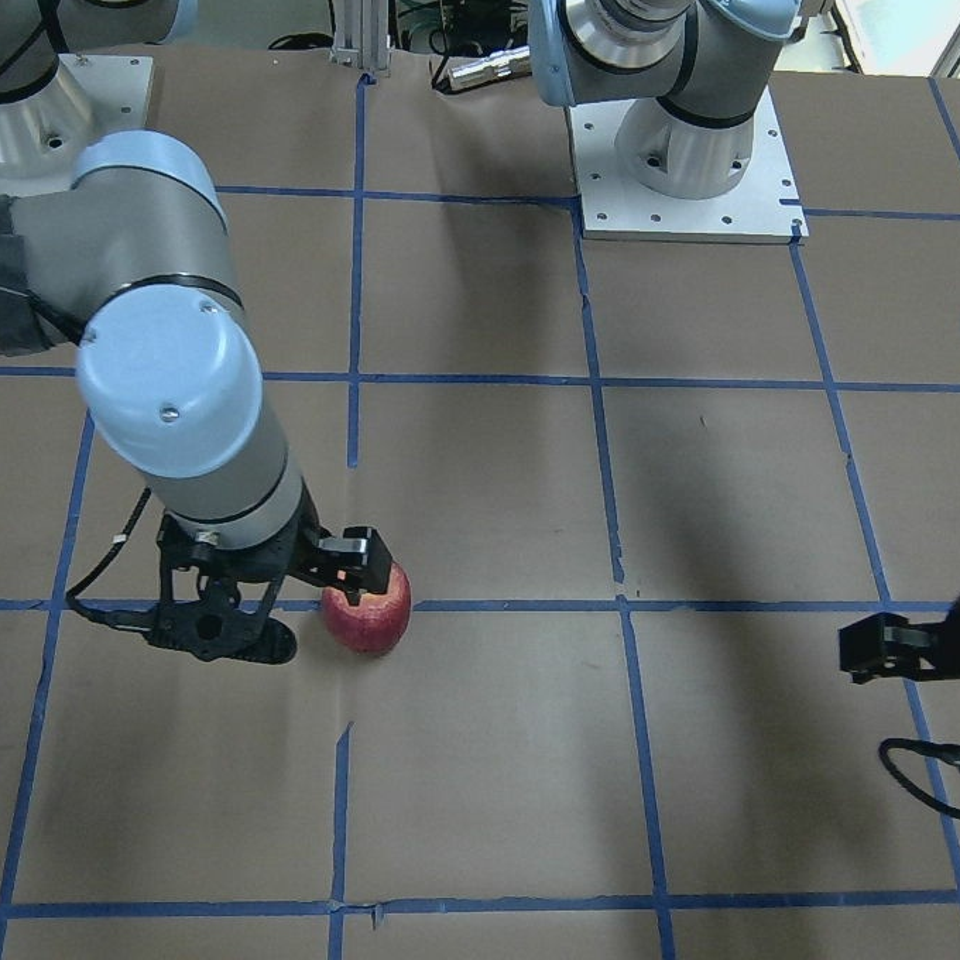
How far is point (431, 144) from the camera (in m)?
1.142
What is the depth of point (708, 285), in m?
1.047
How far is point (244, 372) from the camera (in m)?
0.438
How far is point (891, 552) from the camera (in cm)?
90.3
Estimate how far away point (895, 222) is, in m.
1.109
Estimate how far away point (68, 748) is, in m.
0.782
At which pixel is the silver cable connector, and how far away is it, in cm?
(472, 72), 117.5 cm
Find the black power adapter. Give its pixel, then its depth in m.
(476, 7), 2.236 m
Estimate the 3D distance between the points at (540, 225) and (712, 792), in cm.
61.2
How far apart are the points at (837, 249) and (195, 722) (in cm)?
83.5
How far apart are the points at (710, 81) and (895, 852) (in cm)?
71.5
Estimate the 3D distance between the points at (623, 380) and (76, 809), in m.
0.626
